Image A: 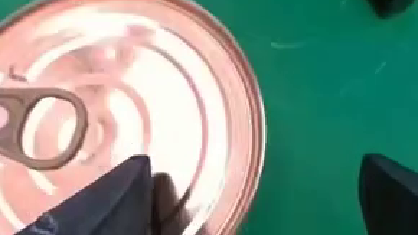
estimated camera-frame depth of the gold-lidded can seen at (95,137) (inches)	4.9
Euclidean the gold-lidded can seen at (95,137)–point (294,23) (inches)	3.4
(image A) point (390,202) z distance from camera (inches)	3.6
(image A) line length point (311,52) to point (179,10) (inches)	2.4
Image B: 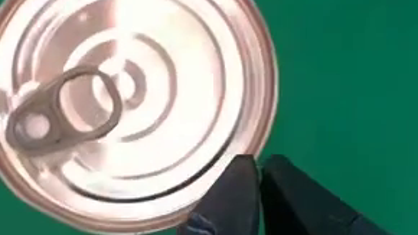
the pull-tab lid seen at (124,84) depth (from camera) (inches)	5.7
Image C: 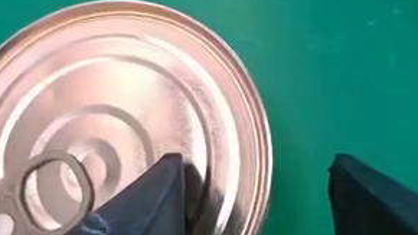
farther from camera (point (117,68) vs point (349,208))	point (117,68)
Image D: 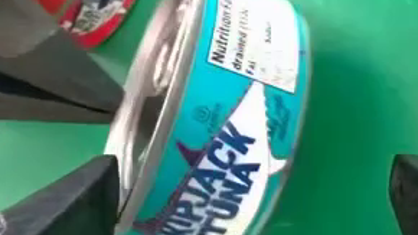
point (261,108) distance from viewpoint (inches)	4.6
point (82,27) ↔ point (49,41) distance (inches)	3.1
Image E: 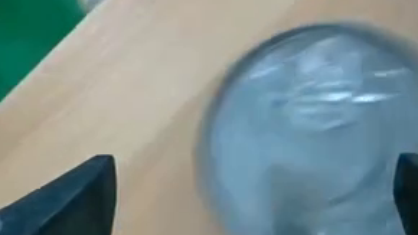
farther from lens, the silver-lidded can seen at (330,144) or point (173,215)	point (173,215)
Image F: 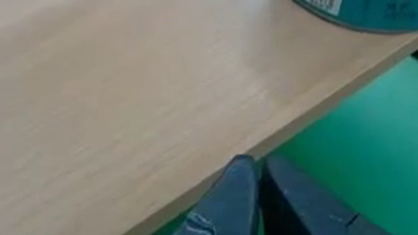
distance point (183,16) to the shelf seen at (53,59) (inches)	2.2
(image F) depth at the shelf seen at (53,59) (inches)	7.1
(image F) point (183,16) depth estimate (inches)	7.8
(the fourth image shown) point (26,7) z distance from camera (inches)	6.7
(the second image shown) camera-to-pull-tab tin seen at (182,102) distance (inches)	5.7
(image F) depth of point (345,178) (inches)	12.7
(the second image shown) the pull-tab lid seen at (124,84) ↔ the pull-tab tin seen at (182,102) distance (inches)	0.7
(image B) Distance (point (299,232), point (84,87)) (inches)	3.5
